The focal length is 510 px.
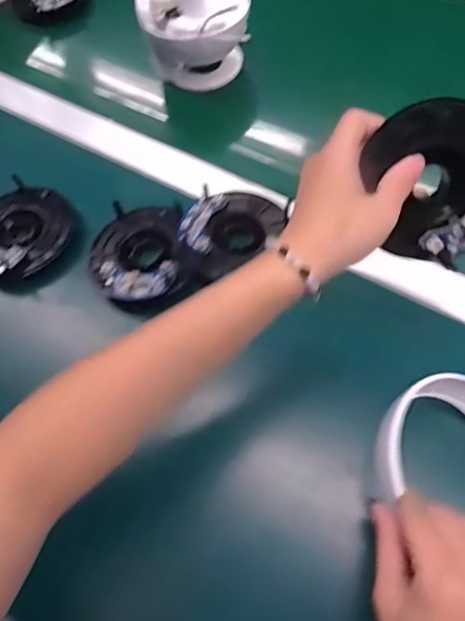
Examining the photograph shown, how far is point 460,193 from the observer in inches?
12.40

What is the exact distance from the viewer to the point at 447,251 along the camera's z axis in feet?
1.068

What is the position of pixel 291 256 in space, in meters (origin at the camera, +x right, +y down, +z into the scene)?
(0.033, -0.031, 0.283)

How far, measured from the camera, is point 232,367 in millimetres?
542

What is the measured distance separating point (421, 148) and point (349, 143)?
4.6 centimetres

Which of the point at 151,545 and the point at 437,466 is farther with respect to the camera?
the point at 151,545

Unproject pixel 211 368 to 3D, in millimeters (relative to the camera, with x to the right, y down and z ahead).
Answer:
(-12, 34, 309)

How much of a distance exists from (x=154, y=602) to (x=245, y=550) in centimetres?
9.7

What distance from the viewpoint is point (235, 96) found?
80.1cm

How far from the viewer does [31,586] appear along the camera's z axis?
0.496 meters

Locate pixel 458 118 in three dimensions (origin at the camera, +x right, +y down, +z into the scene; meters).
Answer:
(0.136, -0.116, 0.293)

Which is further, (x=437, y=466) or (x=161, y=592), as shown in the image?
(x=161, y=592)

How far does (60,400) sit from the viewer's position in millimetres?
293

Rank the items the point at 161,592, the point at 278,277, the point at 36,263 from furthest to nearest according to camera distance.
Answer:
the point at 161,592
the point at 36,263
the point at 278,277

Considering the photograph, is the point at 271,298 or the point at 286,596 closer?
the point at 271,298

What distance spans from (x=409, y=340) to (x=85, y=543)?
0.369 meters

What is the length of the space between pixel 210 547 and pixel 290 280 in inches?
14.38

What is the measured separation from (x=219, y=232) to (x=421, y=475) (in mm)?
255

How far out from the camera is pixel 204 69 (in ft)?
1.963

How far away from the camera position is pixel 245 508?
54.7 centimetres

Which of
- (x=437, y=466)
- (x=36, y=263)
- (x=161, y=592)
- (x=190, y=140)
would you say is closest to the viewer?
(x=437, y=466)

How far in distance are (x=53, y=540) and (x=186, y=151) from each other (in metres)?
0.620

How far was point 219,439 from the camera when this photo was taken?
1.787 feet
